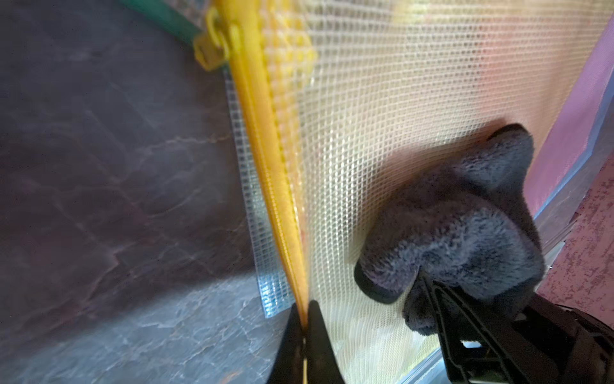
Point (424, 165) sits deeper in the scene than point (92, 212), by 4.5 centimeters.
